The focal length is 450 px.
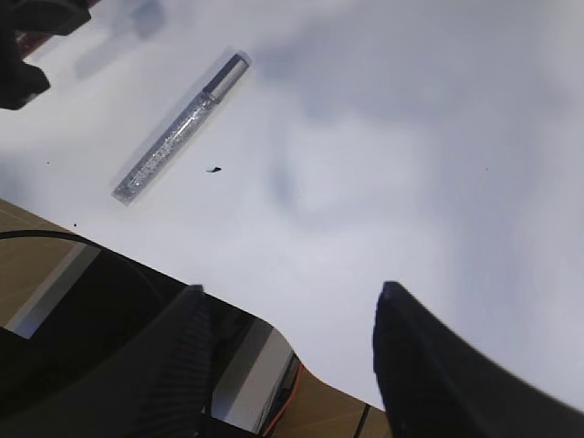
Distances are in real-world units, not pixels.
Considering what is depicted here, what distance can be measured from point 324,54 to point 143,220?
171 millimetres

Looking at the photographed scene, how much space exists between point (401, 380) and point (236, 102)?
238 millimetres

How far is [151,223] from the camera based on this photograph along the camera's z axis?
0.32m

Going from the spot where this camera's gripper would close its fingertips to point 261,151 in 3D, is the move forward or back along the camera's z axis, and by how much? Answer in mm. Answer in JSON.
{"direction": "forward", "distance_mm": 183}

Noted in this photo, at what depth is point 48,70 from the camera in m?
0.31

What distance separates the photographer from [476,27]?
27.5cm

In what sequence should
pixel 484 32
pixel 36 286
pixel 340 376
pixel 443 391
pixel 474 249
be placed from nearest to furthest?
pixel 443 391 → pixel 484 32 → pixel 474 249 → pixel 340 376 → pixel 36 286

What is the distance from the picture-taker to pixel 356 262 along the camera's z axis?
311mm

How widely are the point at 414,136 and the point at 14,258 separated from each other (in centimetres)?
128.7

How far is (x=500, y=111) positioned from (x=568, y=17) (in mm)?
64

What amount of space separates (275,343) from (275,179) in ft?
1.86

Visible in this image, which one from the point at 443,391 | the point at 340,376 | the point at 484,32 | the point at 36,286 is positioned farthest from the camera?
the point at 36,286

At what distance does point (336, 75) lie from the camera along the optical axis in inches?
11.42

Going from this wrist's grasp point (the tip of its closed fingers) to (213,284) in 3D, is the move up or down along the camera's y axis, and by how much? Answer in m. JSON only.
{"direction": "down", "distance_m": 0.034}

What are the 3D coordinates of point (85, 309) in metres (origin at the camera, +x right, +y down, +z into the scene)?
(-0.284, 0.147, 0.614)

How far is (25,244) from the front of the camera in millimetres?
1224

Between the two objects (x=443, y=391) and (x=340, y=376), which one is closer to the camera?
(x=443, y=391)

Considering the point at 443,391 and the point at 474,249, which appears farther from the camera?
the point at 474,249

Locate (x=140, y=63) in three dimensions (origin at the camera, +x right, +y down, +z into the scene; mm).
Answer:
(-103, -93, 303)

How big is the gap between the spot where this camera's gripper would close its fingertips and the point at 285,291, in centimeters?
20.4

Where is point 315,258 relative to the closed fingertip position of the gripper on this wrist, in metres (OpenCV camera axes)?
(0.016, 0.014, 0.193)

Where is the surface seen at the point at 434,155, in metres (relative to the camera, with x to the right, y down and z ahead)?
(0.092, -0.030, 0.292)

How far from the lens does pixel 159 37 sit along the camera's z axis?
29.8cm

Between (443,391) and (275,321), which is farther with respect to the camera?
(275,321)

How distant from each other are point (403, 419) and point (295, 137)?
0.22m

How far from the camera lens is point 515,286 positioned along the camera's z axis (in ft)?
0.99

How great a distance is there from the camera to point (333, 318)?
1.052ft
